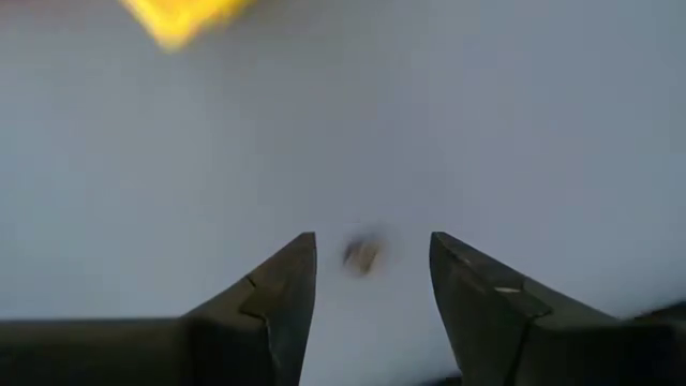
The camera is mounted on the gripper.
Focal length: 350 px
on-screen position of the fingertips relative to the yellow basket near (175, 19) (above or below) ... Below
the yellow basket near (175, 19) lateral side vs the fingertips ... Left
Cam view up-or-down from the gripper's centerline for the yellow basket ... Up
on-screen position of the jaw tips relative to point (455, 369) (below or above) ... Above
